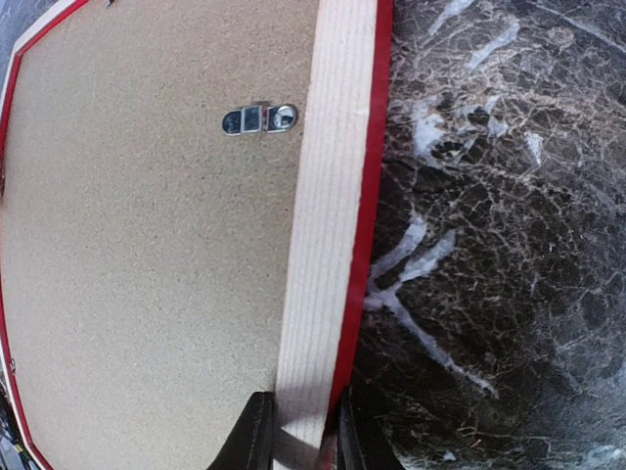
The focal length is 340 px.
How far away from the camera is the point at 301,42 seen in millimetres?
88

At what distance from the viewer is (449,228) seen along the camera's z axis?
84 mm

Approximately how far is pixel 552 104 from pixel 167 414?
0.175m

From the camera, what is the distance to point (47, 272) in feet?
0.520

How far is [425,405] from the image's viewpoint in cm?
8.7

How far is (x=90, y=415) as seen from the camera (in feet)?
0.501

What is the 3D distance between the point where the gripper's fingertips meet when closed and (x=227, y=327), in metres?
0.035

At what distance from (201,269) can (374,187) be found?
0.200 feet

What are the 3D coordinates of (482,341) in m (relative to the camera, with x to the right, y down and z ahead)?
(0.049, 0.029, 0.081)

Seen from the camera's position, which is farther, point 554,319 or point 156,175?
point 156,175

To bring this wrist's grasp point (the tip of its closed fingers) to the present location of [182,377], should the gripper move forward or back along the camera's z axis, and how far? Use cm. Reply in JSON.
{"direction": "forward", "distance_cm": 2.0}

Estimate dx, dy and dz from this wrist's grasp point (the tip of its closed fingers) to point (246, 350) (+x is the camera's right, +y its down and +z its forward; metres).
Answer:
(-0.018, -0.016, 0.007)

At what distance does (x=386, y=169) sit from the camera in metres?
0.090

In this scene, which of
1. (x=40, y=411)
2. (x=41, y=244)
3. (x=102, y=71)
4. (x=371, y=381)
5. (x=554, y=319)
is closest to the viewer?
(x=554, y=319)

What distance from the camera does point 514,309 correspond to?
0.077 meters

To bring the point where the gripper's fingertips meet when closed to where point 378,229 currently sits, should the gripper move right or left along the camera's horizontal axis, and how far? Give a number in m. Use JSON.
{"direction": "right", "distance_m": 0.020}

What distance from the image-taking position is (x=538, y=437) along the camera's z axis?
7.2 centimetres

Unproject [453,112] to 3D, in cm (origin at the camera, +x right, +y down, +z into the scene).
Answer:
(4.1, -3.4, 8.1)

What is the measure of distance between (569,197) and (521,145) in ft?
0.063

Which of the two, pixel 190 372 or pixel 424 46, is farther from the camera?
pixel 190 372

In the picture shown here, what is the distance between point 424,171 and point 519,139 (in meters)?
0.029

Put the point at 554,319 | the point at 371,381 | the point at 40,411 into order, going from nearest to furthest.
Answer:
the point at 554,319 → the point at 371,381 → the point at 40,411

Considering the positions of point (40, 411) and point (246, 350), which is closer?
point (246, 350)

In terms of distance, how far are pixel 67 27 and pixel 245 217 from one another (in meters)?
0.195

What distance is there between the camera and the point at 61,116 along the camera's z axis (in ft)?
0.483

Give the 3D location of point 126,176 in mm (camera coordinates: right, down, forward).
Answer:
(-71, -23, 120)

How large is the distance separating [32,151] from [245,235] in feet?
0.609
